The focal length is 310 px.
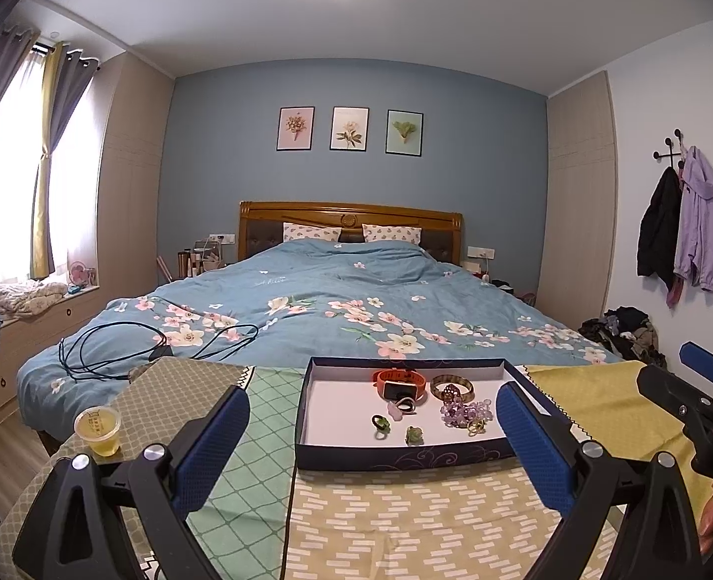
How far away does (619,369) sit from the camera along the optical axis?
0.427 meters

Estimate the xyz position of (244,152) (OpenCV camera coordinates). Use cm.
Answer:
(-97.9, -119.0, 233.3)

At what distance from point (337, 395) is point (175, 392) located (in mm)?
218

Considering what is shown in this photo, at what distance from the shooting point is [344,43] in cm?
190.3

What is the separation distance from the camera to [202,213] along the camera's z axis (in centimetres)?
244.2

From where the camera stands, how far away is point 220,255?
2.503 metres

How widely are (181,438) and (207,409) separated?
0.294 meters

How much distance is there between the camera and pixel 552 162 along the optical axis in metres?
2.231

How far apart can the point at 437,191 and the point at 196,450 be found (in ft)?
8.469

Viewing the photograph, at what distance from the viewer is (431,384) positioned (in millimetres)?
401

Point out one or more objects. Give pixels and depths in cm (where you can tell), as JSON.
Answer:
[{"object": "gold bangle", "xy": [452, 387]}, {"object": "bed", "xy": [319, 298], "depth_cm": 98.3}, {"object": "orange watch", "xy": [400, 385], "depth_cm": 36.8}, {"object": "shallow dark-rimmed tray", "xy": [398, 451], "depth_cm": 24.3}]

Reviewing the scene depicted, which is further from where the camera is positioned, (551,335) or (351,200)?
(351,200)

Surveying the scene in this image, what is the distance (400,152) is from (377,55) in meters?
0.953

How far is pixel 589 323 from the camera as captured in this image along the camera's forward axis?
1.499 metres

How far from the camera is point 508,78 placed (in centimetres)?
205.7

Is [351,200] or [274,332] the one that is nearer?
[274,332]

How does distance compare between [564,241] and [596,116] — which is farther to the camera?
[564,241]

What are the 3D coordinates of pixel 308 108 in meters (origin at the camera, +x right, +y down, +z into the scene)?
(-0.421, -1.541, 2.255)
